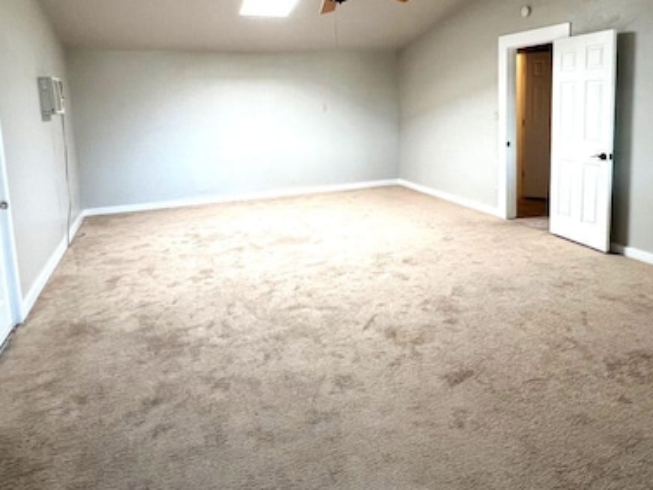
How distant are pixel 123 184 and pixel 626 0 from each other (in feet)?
19.8

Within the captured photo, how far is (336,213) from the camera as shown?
21.6 ft

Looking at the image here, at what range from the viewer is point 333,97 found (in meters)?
7.87

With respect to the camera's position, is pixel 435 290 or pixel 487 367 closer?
pixel 487 367

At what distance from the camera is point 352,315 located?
3505 millimetres

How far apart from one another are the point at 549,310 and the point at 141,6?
4.82 m

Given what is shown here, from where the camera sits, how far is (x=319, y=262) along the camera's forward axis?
15.2 ft

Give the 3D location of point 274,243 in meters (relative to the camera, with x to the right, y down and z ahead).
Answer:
(-0.55, -0.03, 5.29)

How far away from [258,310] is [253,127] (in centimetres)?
451

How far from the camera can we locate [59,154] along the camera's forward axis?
5.17m

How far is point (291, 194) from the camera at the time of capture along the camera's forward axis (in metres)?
7.89

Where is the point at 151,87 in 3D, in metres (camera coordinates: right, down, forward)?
(-2.40, -2.17, 6.76)

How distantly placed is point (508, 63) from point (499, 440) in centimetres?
467

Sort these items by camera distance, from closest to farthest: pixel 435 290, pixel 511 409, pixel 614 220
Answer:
1. pixel 511 409
2. pixel 435 290
3. pixel 614 220

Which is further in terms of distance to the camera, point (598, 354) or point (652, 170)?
point (652, 170)

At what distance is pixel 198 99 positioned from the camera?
23.2ft

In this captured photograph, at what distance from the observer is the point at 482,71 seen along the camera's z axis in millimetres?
6154

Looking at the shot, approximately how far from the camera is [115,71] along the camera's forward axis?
6.55m

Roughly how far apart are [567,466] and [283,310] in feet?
6.43

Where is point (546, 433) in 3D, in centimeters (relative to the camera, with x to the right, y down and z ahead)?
(91, 78, 231)

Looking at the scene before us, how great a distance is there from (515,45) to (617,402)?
425 centimetres

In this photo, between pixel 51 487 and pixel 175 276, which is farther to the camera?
pixel 175 276

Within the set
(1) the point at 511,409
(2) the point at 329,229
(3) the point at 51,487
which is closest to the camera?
(3) the point at 51,487
